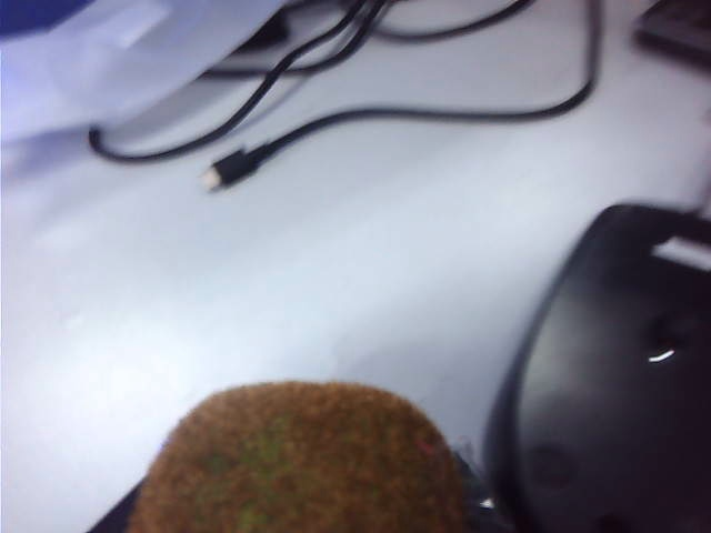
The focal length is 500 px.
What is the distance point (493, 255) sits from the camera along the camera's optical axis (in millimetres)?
173

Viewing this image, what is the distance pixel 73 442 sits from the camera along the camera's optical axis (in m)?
0.160

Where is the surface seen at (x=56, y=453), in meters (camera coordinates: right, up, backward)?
(-0.096, -0.059, -0.158)

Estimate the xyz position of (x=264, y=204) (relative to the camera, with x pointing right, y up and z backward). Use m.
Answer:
(-0.040, 0.025, -0.207)

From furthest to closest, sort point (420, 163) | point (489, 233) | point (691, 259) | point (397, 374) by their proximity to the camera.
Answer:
point (420, 163) > point (489, 233) > point (397, 374) > point (691, 259)

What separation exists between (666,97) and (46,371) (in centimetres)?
25.5

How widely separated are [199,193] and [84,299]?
6.1 centimetres

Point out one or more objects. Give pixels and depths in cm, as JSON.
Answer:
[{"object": "plug", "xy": [223, 176], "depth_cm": 21.6}, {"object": "brown fuzzy kiwi", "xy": [311, 460], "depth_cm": 7.6}]

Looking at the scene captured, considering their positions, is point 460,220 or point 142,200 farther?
point 142,200

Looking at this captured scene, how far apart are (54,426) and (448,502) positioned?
14.1 cm

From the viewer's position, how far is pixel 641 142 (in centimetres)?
19.1

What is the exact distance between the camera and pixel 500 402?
14.3cm

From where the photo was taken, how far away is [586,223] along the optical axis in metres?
0.174

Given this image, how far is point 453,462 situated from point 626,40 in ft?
0.715

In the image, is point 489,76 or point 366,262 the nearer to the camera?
point 366,262

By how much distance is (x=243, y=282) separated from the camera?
185 mm

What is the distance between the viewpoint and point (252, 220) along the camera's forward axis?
7.99 inches

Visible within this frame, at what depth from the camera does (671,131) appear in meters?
0.192
